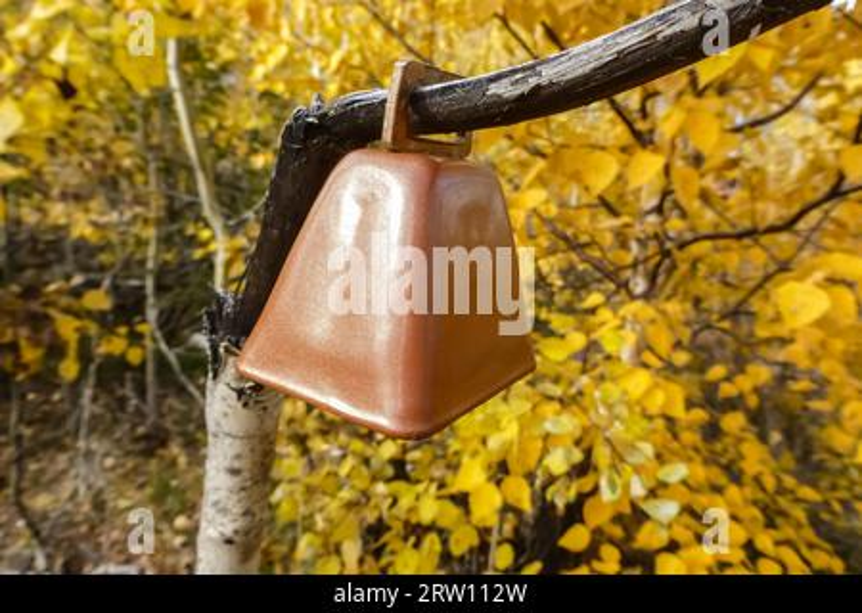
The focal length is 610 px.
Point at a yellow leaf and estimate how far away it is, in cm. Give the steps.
Pixel: (801, 303)
Edge pixels: (776, 301), (830, 305)
Apparent size = √((830 - 776)² + (305 - 301)²) = 54 px
Actual size ≈ 4.2 cm
Distance from the camera = focal length · actual size / apparent size = 610 · 4.2 / 54 = 47.4 cm
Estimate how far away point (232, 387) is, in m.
0.428
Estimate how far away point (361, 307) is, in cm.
28.3
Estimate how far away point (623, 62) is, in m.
0.244
